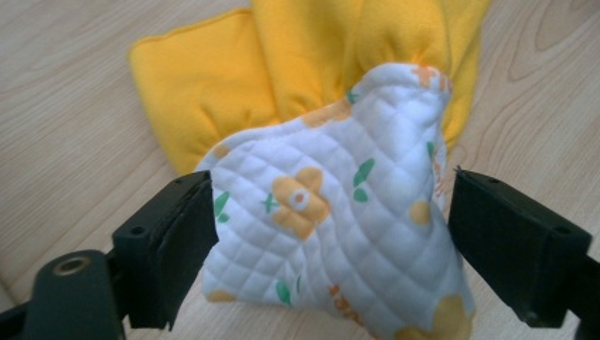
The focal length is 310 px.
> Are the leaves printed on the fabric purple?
No, they're green.
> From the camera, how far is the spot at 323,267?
That's 4.2 inches.
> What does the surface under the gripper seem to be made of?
It looks like light wood or a wood-grain laminate.
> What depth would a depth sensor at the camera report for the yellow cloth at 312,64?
Around 5.4 inches.
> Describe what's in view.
A bunched piece of fabric lies on a light wood-grain surface, with one side plain yellow and the other quilted white with flowers and leaves. Black gripper fingers sit on either side of it, at the left and right of the frame.
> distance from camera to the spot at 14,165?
It's roughly 6.9 inches from the lens.
